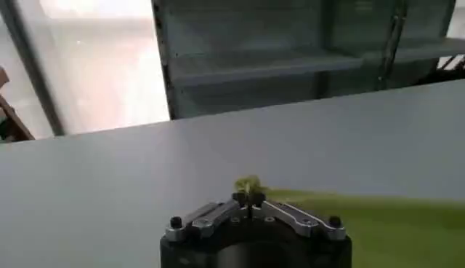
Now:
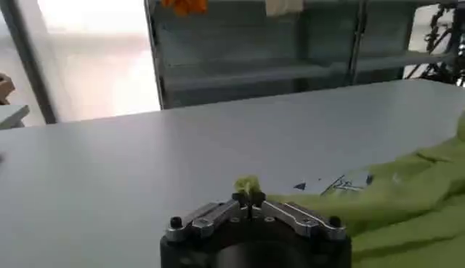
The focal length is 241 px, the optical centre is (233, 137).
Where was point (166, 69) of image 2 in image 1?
[172, 58]
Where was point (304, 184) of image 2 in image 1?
out of view
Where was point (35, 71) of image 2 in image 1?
[33, 62]
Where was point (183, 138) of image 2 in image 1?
[191, 171]
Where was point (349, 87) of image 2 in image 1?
[401, 87]
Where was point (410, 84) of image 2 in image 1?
out of view
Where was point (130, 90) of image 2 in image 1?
[135, 83]
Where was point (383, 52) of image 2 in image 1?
[417, 39]
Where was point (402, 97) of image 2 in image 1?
out of view
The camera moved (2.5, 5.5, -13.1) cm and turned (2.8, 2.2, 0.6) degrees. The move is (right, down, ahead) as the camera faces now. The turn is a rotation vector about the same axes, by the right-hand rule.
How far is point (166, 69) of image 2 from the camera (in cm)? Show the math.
Same point in image 1: (172, 58)
Lens distortion: small
Without the rotation = (172, 58) rotated by (-2.8, -2.2, -0.6) degrees = (162, 71)
Parallax in x = 162 − 166 = -4 px, too small to triangulate
Depth by eye ≈ 130.2 cm
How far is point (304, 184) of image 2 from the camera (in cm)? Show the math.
Same point in image 1: out of view, so can't triangulate
Depth by eye ≈ 30.4 cm
